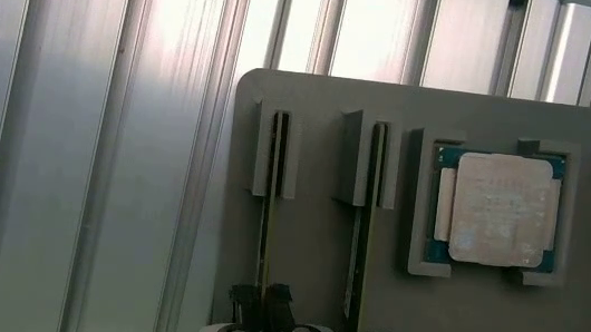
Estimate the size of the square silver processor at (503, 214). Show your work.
Actual span ≈ 4.3 cm
Endpoints: (498, 265), (510, 154)
Span in the image = sqrt((510 - 498)^2 + (265 - 154)^2) = 112 px
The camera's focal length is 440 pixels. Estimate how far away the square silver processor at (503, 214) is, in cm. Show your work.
Distance = focal length * actual span / span in the image = 440 * 4.3 / 112 = 16.9 cm
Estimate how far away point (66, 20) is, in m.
0.182
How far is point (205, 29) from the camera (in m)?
0.184
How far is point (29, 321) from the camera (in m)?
0.184
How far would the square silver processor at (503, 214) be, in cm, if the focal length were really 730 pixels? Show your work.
Distance = focal length * actual span / span in the image = 730 * 4.3 / 112 = 28.0 cm
